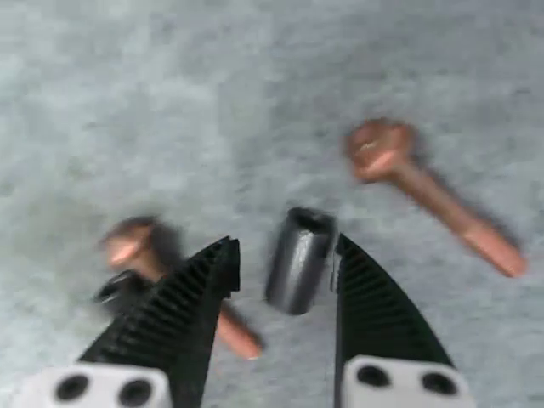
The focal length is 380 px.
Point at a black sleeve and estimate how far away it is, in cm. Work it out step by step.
Pixel: (299, 259)
Opposite edges: (282, 311), (319, 210)
Size in the image = √((319 − 282)² + (311 − 210)²) = 108 px
Actual size ≈ 3.6 cm
Distance = focal length × actual size ÷ size in the image = 380 × 3.6 ÷ 108 = 12.7 cm
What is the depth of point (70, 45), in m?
0.10
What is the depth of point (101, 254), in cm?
13.7
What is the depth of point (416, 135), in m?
0.11
